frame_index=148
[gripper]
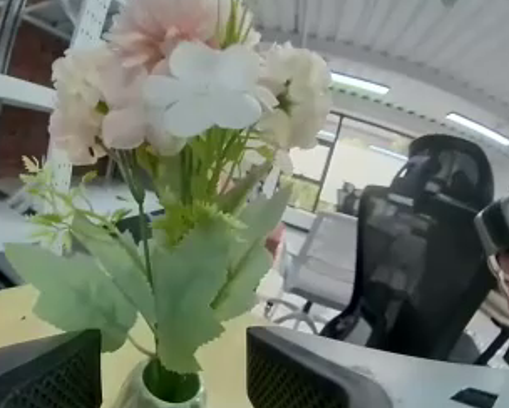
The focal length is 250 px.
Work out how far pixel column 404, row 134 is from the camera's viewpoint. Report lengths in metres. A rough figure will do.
5.2

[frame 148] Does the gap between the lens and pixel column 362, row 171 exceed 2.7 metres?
yes

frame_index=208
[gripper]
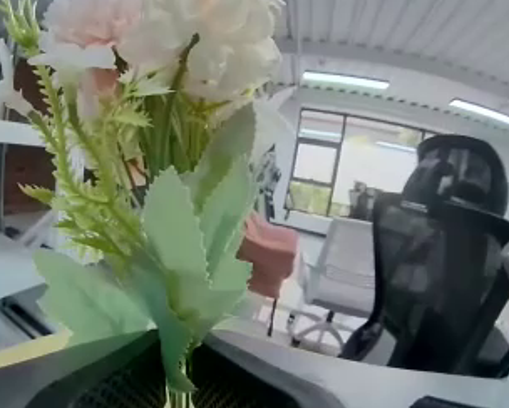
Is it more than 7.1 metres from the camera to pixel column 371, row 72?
no

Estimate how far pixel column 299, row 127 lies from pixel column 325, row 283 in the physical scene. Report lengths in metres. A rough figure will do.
4.6

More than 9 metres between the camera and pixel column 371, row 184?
no

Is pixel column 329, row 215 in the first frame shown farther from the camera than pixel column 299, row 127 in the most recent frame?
no

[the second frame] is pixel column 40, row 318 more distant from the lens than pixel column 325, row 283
no

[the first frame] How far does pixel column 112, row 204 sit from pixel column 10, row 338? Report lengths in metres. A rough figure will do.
1.0

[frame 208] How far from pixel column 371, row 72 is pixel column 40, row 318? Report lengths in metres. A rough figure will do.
4.5

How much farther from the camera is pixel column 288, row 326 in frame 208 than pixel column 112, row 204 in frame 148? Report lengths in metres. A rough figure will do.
0.8

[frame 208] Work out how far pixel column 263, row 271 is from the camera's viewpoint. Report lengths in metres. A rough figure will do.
1.6

